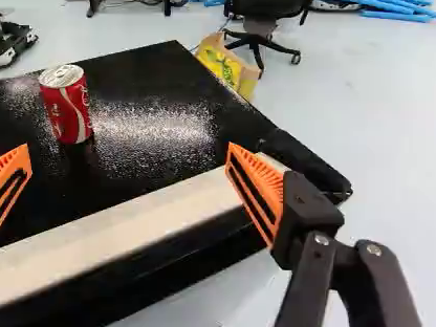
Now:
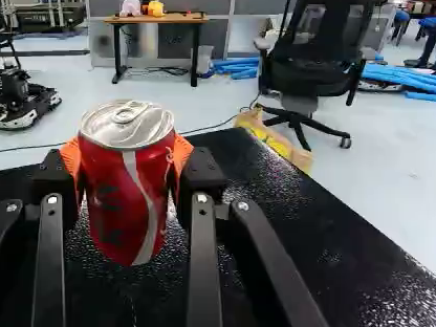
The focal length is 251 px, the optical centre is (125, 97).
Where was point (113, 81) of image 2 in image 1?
[88, 15]
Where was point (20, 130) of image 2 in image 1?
[1, 68]
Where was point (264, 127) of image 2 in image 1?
[225, 49]
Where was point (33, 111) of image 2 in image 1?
[10, 49]
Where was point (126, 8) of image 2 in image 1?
out of view
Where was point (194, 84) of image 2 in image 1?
[168, 13]
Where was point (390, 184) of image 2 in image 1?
[326, 92]
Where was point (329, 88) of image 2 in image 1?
[286, 9]
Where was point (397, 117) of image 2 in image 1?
[348, 35]
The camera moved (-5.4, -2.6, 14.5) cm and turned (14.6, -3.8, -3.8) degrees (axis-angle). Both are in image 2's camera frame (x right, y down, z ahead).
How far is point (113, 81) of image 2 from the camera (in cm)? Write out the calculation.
Match in image 1: (88, 15)
Lens distortion: small
Without the rotation = (88, 15) rotated by (-14.6, 3.8, 3.8) degrees = (109, 80)
Shift in x = 109 - 113 = -4 px, too small to triangulate
Depth by eye ≈ 287.1 cm
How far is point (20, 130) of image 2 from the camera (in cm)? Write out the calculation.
Match in image 1: (1, 68)
Lens distortion: small
Without the rotation = (1, 68) rotated by (-14.6, 3.8, 3.8) degrees = (21, 125)
Shift in y = 125 - 130 = -5 px, too small to triangulate
Depth by eye ≈ 200.3 cm
